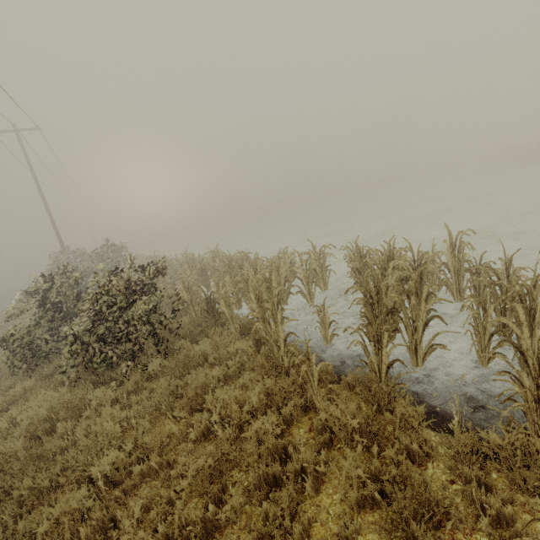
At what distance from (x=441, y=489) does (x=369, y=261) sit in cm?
424

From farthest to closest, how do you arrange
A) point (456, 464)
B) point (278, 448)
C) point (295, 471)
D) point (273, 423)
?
point (273, 423)
point (278, 448)
point (295, 471)
point (456, 464)

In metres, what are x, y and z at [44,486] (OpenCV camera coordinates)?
(-3.03, 2.91, 3.63)

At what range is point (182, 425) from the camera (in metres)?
4.78

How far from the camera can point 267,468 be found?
10.9ft

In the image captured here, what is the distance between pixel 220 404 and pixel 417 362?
11.2 ft

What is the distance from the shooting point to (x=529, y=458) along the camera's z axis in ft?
8.32

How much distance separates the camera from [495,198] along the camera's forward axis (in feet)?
58.7

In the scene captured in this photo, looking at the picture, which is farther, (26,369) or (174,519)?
(26,369)

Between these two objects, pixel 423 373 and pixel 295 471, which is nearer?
pixel 295 471

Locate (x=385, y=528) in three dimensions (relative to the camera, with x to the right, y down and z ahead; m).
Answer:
(1.13, 2.54, 2.65)

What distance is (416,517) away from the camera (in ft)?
8.07

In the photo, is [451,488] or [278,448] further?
[278,448]

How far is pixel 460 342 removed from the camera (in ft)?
17.3

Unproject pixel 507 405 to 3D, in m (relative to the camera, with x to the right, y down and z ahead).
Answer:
(3.25, 1.85, 3.69)

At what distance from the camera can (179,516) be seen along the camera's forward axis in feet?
9.73

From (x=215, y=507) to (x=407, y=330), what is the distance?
376 centimetres

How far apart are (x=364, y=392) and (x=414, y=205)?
2407cm

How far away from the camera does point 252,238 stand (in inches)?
1176

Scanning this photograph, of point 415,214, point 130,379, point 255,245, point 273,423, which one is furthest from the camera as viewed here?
point 255,245

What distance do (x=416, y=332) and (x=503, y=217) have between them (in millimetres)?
12980
